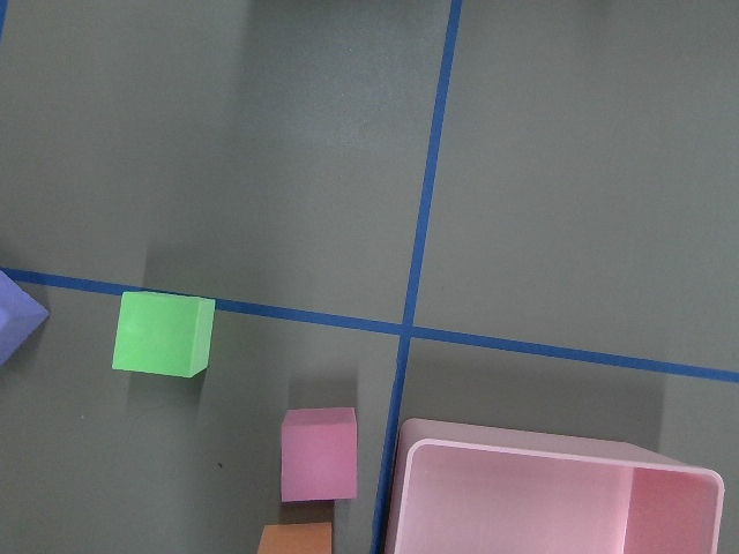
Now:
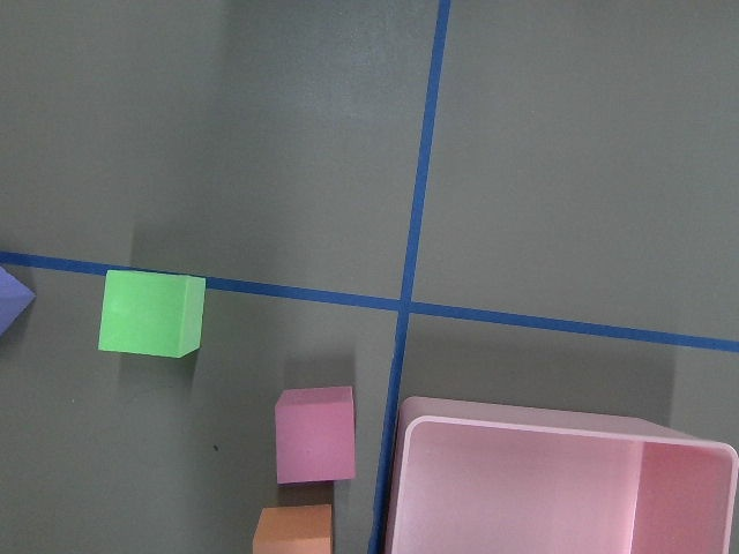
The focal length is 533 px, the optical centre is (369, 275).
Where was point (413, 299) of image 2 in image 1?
[415, 324]
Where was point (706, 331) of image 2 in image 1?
[694, 360]
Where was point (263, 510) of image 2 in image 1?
[265, 528]
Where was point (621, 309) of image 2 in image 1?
[614, 338]
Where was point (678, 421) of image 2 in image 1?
[667, 447]
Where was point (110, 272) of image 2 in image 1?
[126, 294]
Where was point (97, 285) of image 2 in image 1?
[112, 305]
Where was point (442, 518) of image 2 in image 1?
[439, 538]
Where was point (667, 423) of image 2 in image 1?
[657, 448]
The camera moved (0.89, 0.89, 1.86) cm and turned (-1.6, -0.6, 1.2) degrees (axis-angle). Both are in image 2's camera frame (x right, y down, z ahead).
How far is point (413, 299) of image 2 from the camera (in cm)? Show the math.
Match in image 1: (415, 324)
Lens distortion: small
Without the rotation = (415, 324) rotated by (1.6, 0.6, -1.2) degrees = (421, 308)
Parallax in y = 308 − 299 = 9 px, too small to triangulate
Estimated depth ≈ 47.1 cm
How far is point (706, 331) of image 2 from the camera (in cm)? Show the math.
Match in image 1: (694, 360)
Lens distortion: small
Without the rotation = (694, 360) rotated by (1.6, 0.6, -1.2) degrees = (702, 338)
Parallax in y = 338 − 331 = 7 px, too small to triangulate
Estimated depth ≈ 48.5 cm
